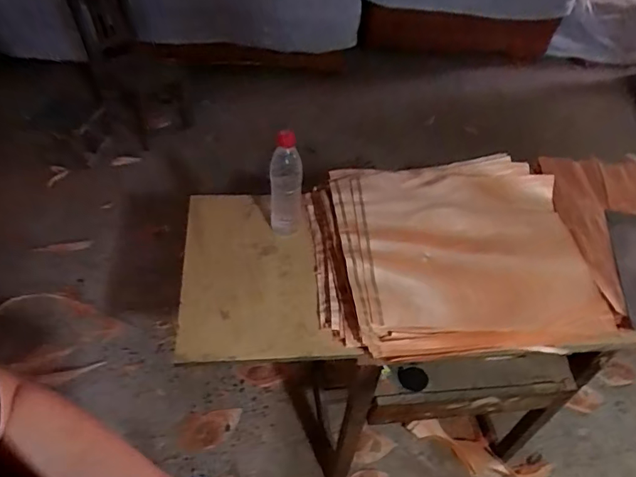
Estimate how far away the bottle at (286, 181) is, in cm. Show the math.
Edge pixels: (286, 129), (286, 234)
True size ~ 21.6 cm
Size in pixels = 234 - 129 = 105 px
Focal length ~ 490 px
Distance = focal length * true size / size in pixels = 490 * 21.6 / 105 = 100.8 cm
